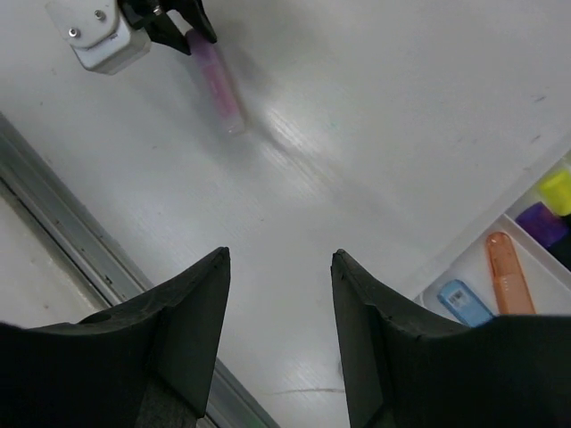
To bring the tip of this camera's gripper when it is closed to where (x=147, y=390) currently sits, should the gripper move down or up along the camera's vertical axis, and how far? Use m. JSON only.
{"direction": "down", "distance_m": 0.017}

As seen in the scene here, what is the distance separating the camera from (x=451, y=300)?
1.004ft

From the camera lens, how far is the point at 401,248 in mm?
333

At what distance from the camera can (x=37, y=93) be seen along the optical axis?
0.41 meters

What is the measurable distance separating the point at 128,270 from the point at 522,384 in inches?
16.17

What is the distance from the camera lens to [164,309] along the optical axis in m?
0.08

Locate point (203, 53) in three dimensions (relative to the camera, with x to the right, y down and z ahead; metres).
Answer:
(-0.092, -0.162, 0.358)

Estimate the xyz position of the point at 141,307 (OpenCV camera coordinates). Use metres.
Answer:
(-0.037, 0.023, 0.085)

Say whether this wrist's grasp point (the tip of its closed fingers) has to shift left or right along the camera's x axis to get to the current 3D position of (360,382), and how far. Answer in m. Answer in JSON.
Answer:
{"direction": "right", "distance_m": 0.022}

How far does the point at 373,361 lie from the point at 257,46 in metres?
0.36

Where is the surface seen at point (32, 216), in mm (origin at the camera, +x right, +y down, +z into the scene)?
(-309, 6, 410)

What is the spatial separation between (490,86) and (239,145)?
0.25 metres

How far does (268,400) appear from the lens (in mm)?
351

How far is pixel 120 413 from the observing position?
64 mm

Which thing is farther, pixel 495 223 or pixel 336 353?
pixel 336 353

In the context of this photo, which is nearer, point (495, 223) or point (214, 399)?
point (495, 223)

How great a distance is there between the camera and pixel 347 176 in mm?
344

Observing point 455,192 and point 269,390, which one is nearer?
point 455,192

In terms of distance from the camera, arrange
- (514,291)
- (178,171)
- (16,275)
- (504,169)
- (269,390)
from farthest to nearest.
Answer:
(16,275) → (178,171) → (269,390) → (504,169) → (514,291)

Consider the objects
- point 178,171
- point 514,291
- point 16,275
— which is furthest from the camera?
point 16,275

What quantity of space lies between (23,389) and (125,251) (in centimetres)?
37.8

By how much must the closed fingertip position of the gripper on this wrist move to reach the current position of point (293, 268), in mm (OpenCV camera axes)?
(6, 38, 202)

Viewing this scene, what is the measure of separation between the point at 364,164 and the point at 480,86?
129 mm

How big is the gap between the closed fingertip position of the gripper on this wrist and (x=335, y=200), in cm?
20.4

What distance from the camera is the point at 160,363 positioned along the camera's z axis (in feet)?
0.24

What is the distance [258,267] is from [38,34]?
1.263ft

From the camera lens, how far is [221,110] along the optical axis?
0.36 meters
